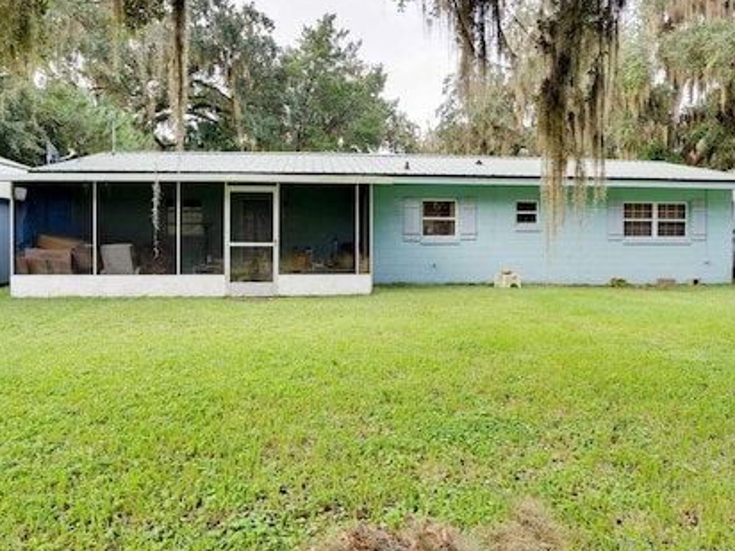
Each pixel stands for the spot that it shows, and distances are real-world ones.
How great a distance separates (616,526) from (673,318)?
5865mm

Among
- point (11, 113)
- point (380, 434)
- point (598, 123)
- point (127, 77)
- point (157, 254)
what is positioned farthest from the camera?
point (127, 77)

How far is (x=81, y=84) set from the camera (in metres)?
16.7

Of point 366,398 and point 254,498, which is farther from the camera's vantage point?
point 366,398

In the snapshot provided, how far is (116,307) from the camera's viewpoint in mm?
7994

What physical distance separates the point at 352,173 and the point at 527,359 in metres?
5.75

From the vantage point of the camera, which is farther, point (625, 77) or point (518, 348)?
point (625, 77)

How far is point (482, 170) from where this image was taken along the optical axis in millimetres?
11299

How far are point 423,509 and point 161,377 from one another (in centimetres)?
278

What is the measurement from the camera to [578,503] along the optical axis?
8.33 ft

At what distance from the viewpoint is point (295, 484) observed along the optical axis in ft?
8.92

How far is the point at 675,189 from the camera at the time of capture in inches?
454

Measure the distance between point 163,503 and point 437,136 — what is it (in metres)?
22.0

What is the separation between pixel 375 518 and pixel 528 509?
2.35ft

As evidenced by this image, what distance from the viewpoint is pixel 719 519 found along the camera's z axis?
7.94ft

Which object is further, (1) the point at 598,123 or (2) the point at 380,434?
(1) the point at 598,123

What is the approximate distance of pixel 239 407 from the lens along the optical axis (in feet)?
12.3

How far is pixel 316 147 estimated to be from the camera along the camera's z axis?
70.9 feet

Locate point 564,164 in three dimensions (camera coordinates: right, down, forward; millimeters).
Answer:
(1859, -1046, 4847)

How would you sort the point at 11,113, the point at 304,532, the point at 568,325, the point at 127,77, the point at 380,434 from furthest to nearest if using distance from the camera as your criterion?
the point at 127,77
the point at 11,113
the point at 568,325
the point at 380,434
the point at 304,532

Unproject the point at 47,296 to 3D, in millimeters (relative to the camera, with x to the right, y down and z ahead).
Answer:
(-5570, 365, 9012)

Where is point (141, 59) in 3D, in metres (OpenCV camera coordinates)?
(-1.78, -1.70, 4.00)

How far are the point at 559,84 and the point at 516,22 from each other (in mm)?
622
